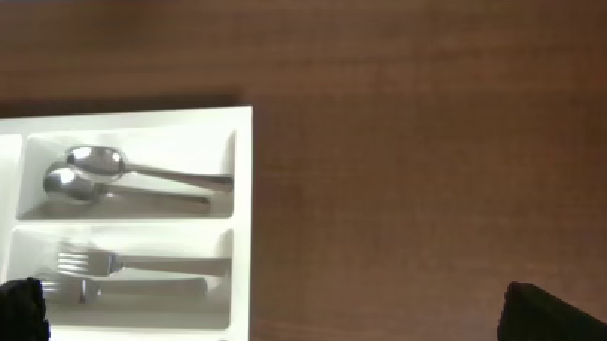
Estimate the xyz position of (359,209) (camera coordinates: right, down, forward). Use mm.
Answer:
(56, 39, 511)

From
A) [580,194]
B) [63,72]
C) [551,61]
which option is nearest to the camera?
[580,194]

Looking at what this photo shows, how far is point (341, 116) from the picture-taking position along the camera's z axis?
1.759 ft

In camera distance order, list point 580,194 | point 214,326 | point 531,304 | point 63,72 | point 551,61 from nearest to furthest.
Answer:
point 531,304 → point 214,326 → point 580,194 → point 551,61 → point 63,72

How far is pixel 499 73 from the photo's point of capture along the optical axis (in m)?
0.530

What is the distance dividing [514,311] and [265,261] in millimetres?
425

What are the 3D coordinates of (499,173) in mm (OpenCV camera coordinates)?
(197, 2, 506)

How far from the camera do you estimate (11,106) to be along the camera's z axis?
582mm

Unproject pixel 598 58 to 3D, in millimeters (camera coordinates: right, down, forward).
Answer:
(311, -119, 524)

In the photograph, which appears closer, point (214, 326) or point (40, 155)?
point (214, 326)

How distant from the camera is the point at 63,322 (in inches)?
19.46

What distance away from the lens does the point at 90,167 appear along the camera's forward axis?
52.3 centimetres

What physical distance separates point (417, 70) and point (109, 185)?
0.368 meters

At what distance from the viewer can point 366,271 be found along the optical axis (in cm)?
49.6

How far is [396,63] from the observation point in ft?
1.785

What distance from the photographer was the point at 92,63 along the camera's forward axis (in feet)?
1.918

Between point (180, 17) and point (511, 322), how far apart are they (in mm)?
572

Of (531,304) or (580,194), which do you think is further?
(580,194)

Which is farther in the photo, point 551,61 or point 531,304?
point 551,61

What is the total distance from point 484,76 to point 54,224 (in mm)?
487

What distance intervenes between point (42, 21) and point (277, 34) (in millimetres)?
325

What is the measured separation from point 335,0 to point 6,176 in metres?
0.448

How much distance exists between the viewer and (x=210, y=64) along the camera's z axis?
56.7cm
